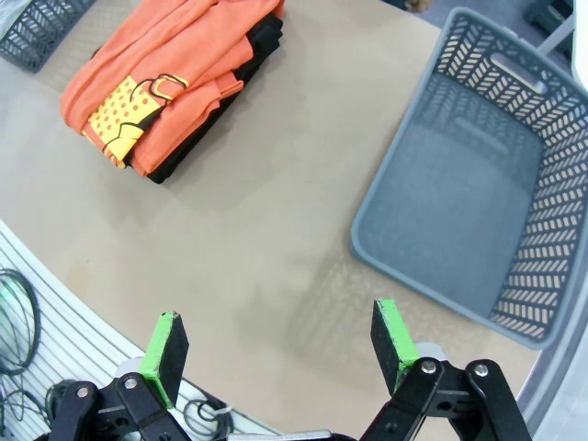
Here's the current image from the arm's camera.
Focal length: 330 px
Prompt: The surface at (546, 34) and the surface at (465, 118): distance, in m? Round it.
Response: 1.99 m

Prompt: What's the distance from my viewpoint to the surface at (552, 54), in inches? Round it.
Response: 51 in

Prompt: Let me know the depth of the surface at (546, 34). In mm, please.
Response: 1376 mm

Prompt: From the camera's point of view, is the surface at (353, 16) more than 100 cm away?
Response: nope

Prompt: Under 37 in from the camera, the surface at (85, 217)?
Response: yep

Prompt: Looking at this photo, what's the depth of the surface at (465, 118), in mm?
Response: 386 mm

